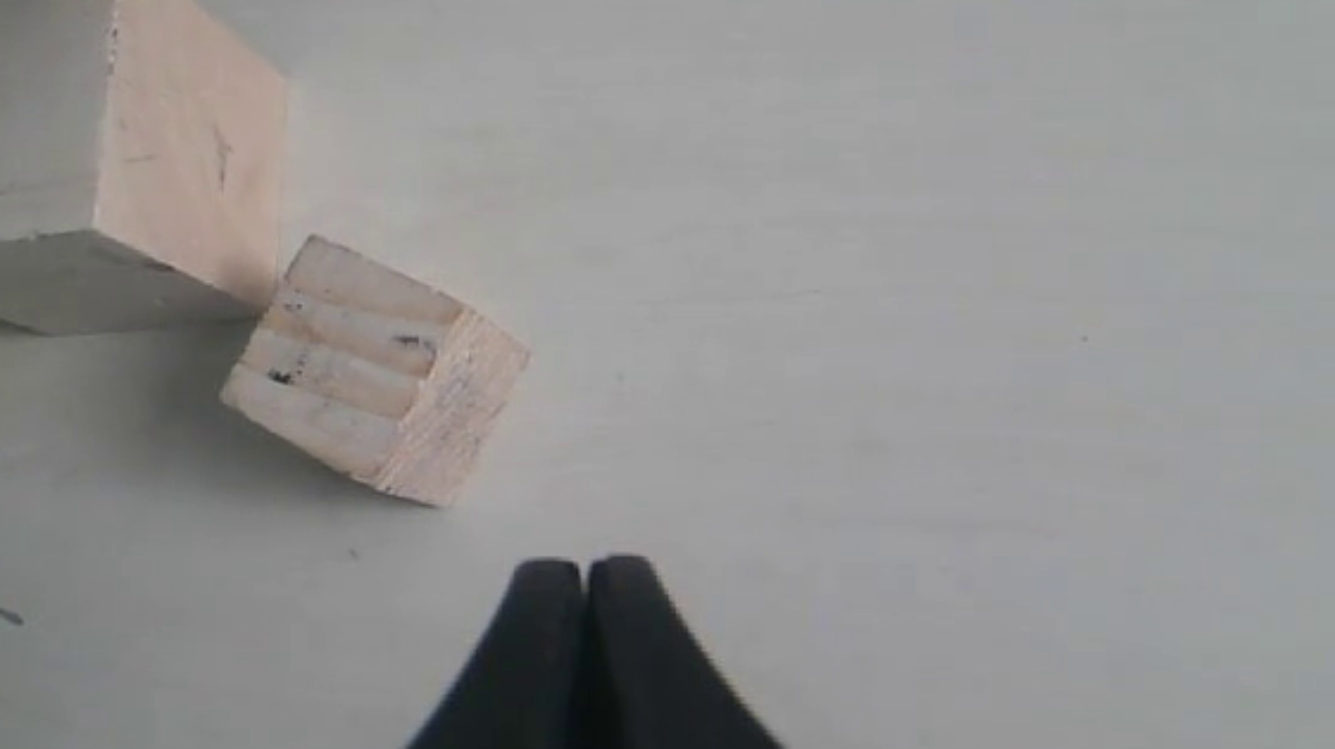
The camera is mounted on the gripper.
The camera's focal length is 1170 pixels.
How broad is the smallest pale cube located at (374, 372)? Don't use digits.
seven centimetres

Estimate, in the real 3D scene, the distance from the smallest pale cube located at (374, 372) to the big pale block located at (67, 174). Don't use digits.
nine centimetres

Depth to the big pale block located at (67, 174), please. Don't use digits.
twenty-nine centimetres

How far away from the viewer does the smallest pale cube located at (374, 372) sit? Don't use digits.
twenty-nine centimetres

